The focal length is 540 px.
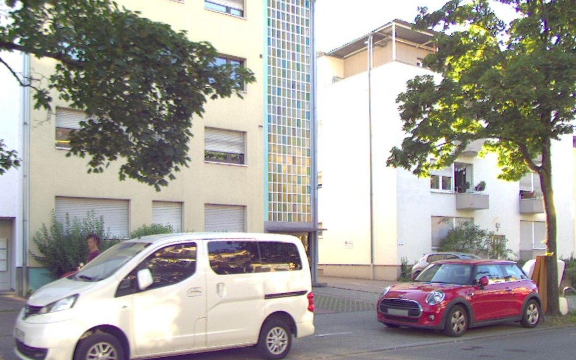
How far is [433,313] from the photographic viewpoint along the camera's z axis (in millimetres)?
10542

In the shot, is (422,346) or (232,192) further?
(232,192)

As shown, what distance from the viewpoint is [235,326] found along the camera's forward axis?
755 centimetres

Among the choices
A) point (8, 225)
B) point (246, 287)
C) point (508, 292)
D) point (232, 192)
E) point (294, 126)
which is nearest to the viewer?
point (246, 287)

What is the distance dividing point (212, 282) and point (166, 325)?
869 millimetres

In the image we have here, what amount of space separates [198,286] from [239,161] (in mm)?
13928

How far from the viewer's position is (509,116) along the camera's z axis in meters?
13.7

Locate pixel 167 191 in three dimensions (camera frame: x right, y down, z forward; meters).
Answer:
(-4.28, 0.36, 18.93)

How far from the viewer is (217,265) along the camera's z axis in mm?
7526

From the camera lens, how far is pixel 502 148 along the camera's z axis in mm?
17115

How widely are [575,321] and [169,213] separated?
12.5m

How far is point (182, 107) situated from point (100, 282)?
3.57 metres

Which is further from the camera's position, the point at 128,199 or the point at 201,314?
the point at 128,199

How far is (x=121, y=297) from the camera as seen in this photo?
653 centimetres

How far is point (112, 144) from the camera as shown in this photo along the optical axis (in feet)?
28.7

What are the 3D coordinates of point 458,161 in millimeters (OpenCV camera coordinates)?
(9242, -905, 31779)

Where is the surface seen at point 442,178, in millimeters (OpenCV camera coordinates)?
(8081, -24, 30458)

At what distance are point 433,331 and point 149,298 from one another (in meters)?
6.25

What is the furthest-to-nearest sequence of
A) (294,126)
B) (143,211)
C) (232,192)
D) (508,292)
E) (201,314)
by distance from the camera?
(294,126) → (232,192) → (143,211) → (508,292) → (201,314)

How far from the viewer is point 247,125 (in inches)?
842

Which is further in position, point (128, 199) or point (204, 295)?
point (128, 199)

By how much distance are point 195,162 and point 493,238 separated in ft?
57.6

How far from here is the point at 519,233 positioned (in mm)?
34139
